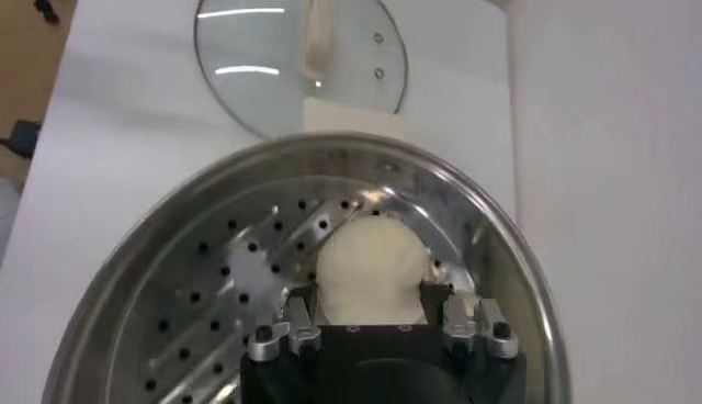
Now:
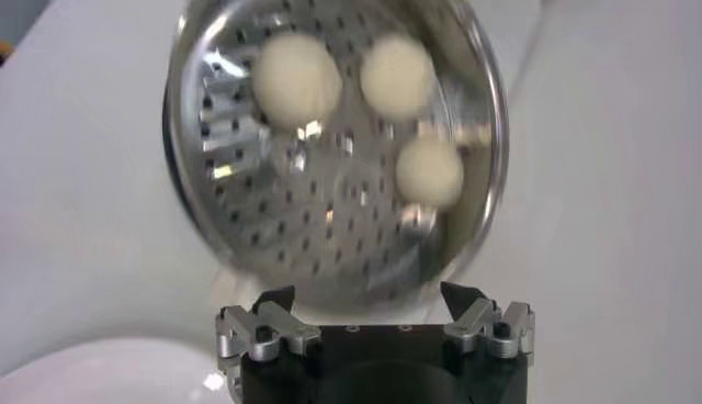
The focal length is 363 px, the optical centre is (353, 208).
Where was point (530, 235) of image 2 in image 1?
[613, 307]
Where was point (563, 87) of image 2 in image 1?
[570, 102]
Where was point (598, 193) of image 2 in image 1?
[682, 237]
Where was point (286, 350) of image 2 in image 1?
on the gripper
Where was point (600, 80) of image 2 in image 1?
[613, 84]
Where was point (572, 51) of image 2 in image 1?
[561, 56]
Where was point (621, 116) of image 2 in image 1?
[664, 126]
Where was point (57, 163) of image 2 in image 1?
out of view
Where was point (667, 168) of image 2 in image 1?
out of view
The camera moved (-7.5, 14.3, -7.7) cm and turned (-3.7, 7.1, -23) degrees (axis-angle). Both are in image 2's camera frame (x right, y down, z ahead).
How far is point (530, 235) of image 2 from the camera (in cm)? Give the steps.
Match in image 1: (613, 307)
Lens distortion: small
With the camera's turn undone = (613, 307) rotated by (3.7, -7.1, 23) degrees = (498, 354)
Parallax in y = 354 - 235 = 119 px
Pixels from centre = 354 - 208 = 146 px
Depth = (focal length · move down - pixels from centre · move ahead) / parallax = (363 · 14.3 - 146 · (-7.7)) / 119 = (5190.9 - (-1124.2)) / 119 = 6315.1 / 119 = 53.1 cm
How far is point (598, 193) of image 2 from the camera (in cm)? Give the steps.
Match in image 1: (682, 237)
Lens distortion: small
With the camera's turn undone = (682, 237) rotated by (3.7, -7.1, 23) degrees = (577, 317)
Parallax in y = 317 - 193 = 124 px
Pixels from centre = 317 - 208 = 109 px
Depth = (focal length · move down - pixels from centre · move ahead) / parallax = (363 · 14.3 - 109 · (-7.7)) / 124 = (5190.9 - (-839.3)) / 124 = 6030.2 / 124 = 48.6 cm
